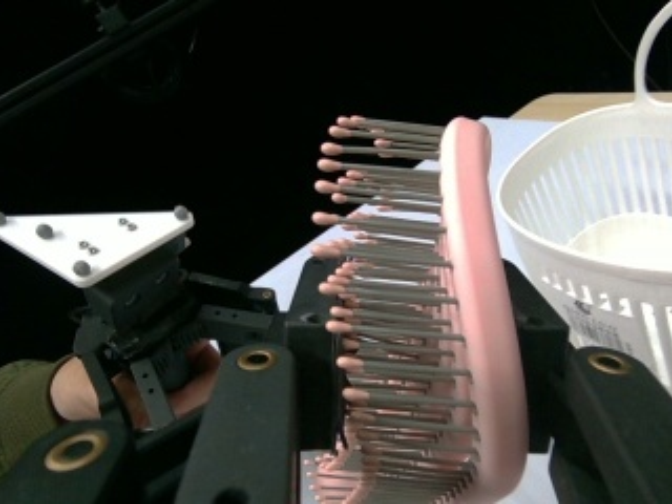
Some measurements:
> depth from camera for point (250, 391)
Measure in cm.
6.5 centimetres
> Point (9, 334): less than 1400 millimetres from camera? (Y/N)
Y
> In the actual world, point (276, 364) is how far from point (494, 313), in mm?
35 millimetres
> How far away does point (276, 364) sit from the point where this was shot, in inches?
2.8 inches
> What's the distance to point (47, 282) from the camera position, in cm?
94.2 centimetres
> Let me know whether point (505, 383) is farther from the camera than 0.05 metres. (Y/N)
Y
